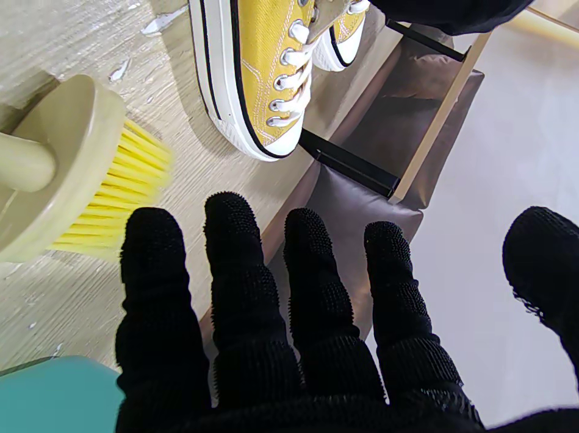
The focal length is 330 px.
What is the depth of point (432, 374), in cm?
9.4
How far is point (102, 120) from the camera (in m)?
0.139
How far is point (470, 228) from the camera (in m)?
0.576
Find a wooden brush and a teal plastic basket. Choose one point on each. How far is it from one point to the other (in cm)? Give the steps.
Wooden brush: at (50, 176), depth ~ 13.0 cm
Teal plastic basket: at (20, 396), depth ~ 17.7 cm
Offset across the image ~ 12.7 cm
Depth offset = 17.7 - 13.0 = 4.7 cm
Straight-line distance = sqrt(offset across the image**2 + depth offset**2) = sqrt(12.7**2 + 4.7**2) = 13.5 cm
